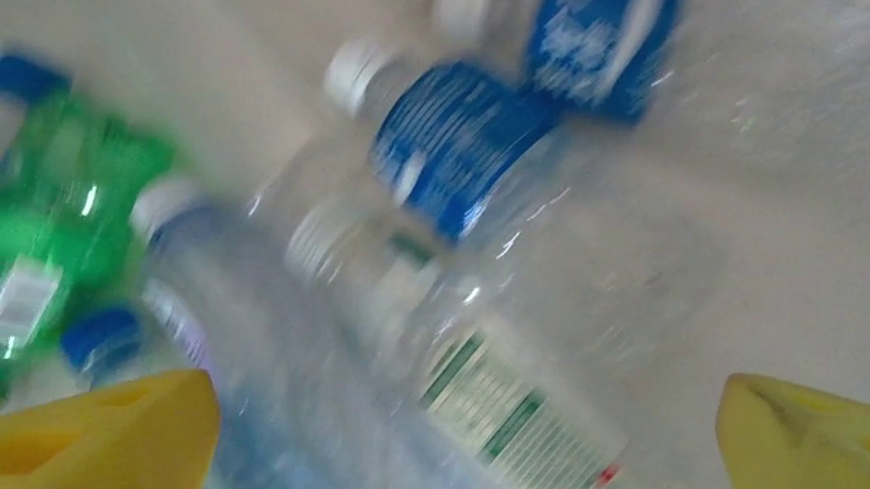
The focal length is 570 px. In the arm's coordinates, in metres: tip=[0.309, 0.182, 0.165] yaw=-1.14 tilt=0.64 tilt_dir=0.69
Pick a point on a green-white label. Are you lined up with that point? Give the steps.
Green-white label: at (513, 405)
Where the gripper would land if lowered straight down: (522, 338)
Offset right in the image ≈ -0.003 m
Offset up in the image ≈ -0.022 m
Image right, in the arm's axes = (cos(yaw), sin(yaw)) = (cos(-1.14), sin(-1.14)) = (0.418, -0.909)
Image up, in the arm's axes = (-sin(yaw), cos(yaw)) = (0.909, 0.418)
Move = offset right × image right + offset up × image up = -0.003 × (0.418, -0.909) + (-0.022) × (0.909, 0.418) = (-0.021, -0.006) m
Goal = tip + move = (0.309, 0.182) + (-0.021, -0.006) = (0.288, 0.176) m
Length of the move = √((-0.021)² + (-0.006)²) = 0.022 m
Lined up (within 0.02 m)? 0.022 ≥ 0.02, so no
